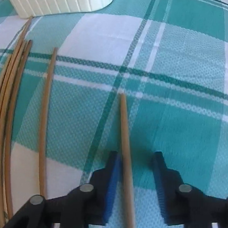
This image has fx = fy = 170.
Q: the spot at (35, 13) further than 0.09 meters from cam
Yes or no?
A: yes
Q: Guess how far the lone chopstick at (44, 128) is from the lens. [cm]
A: 14.3 centimeters
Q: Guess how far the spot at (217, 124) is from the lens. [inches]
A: 4.9 inches
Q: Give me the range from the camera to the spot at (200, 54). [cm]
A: 14.9 centimeters
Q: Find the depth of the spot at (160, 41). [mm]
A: 160 millimeters
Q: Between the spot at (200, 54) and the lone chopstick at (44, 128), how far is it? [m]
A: 0.169 meters
